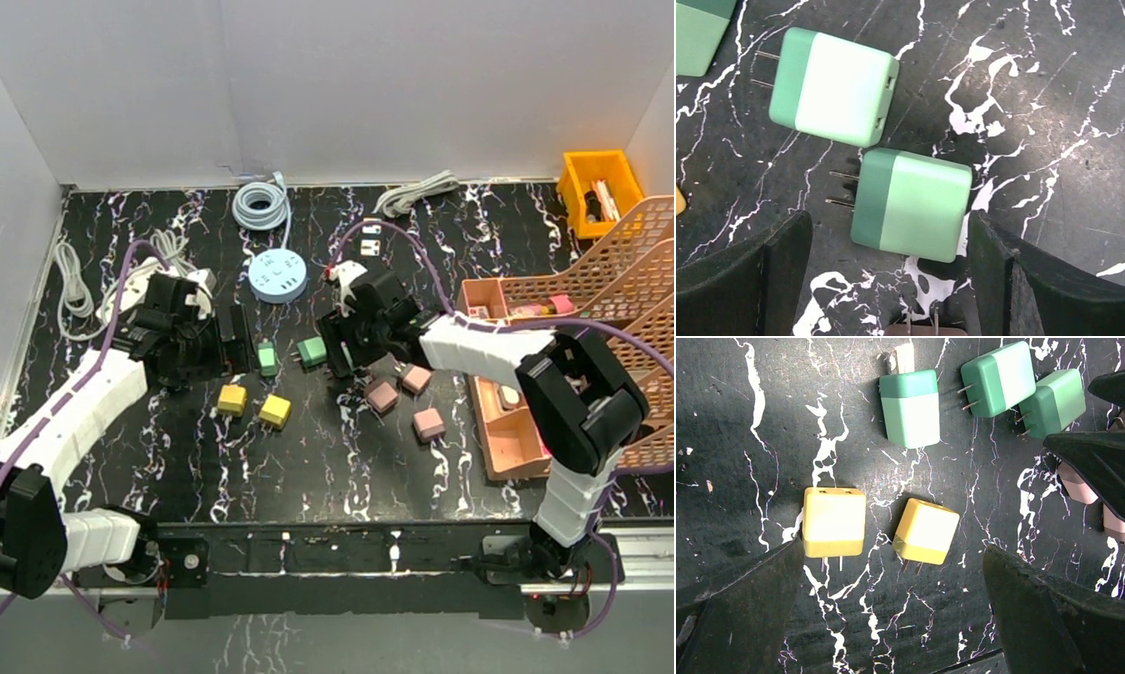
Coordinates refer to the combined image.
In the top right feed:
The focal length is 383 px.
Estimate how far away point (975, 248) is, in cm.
13.2
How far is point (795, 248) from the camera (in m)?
0.126
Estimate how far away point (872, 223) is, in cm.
15.7
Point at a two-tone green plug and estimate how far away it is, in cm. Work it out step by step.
Location: (912, 205)
Edges: (886, 251), (906, 152)
Size in pixels = √((906 − 886)² + (251 − 152)²) = 101 px
Real size ≈ 4.2 cm
Distance = focal length × real size ÷ size in pixels = 383 × 4.2 ÷ 101 = 15.9 cm
